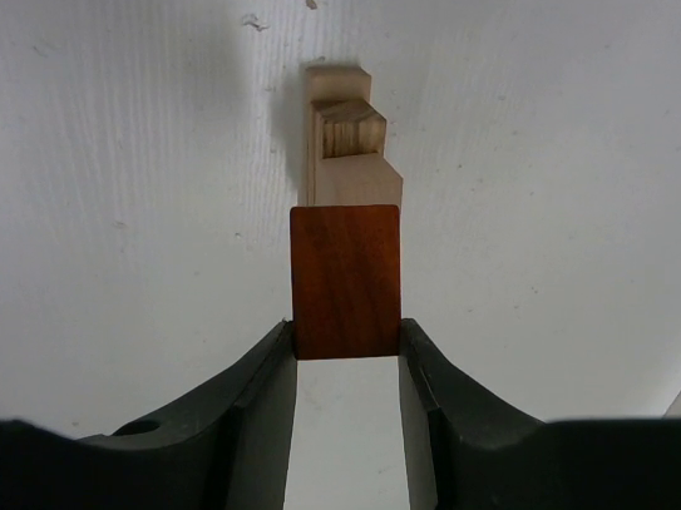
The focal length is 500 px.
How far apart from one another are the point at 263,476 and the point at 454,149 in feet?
0.77

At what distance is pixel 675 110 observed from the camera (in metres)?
0.32

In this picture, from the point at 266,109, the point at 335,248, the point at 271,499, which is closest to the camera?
the point at 271,499

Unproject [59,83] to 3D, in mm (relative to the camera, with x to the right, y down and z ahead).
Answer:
(-120, -73, 218)

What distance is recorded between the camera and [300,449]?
1.328 feet

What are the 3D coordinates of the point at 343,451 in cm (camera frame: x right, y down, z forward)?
(0.2, 17.1, 42.5)

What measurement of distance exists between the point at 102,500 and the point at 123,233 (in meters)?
0.24

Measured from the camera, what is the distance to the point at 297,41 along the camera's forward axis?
23.5 centimetres

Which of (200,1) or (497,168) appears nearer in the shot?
(200,1)

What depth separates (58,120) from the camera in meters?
0.23

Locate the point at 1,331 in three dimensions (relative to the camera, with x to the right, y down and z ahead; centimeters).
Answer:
(-18.2, 4.1, 27.3)

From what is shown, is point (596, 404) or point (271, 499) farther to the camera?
point (596, 404)

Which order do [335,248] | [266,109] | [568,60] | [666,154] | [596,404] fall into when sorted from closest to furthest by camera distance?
[335,248], [266,109], [568,60], [666,154], [596,404]

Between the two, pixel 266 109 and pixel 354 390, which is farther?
pixel 354 390

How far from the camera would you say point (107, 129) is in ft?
0.76

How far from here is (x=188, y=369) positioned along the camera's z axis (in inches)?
12.76

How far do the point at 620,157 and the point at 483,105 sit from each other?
124mm

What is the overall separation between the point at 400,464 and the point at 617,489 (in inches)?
18.66

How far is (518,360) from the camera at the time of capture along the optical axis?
0.43 m

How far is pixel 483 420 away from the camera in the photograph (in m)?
0.07

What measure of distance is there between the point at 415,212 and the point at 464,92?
0.08m

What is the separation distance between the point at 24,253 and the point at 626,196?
1.264ft

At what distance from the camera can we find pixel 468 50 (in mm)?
260
